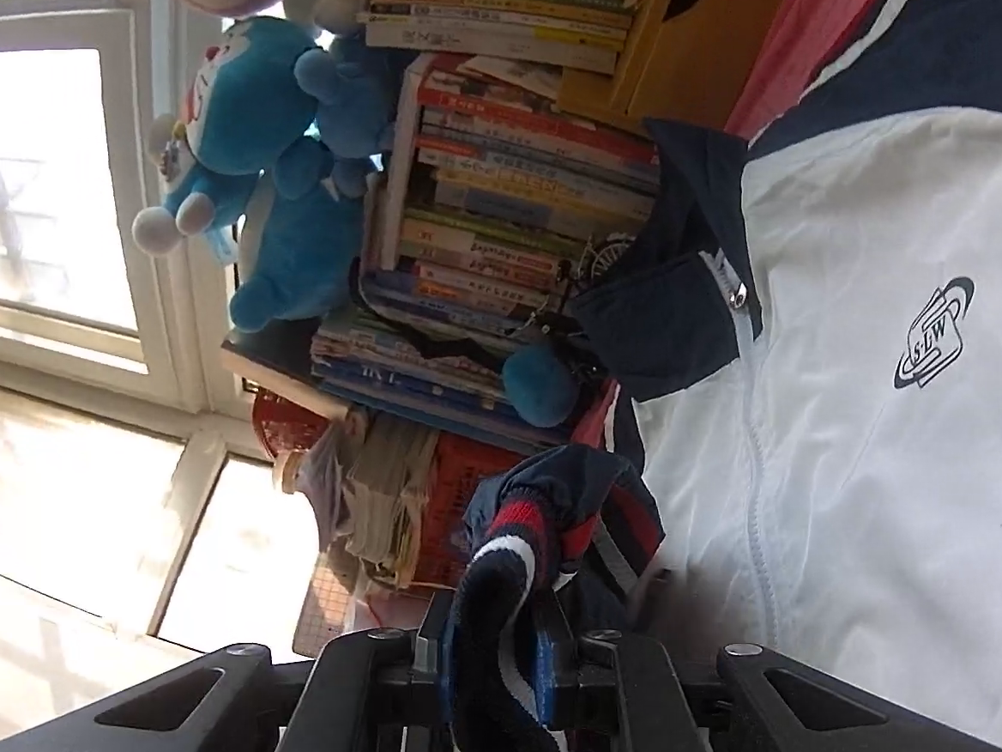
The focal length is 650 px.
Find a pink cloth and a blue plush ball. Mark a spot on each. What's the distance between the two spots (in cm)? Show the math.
Pink cloth: pixel (814, 27), depth ≈ 28.0 cm
Blue plush ball: pixel (543, 392), depth ≈ 58.9 cm
Difference across the image ≈ 23.9 cm
Depth difference = 58.9 − 28.0 = 30.9 cm
Straight-line distance = √(difference across the image² + depth difference²) = √(23.9² + 30.9²) = 39.1 cm
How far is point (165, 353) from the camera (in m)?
0.933
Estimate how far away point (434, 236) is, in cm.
55.8
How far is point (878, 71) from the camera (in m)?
0.176
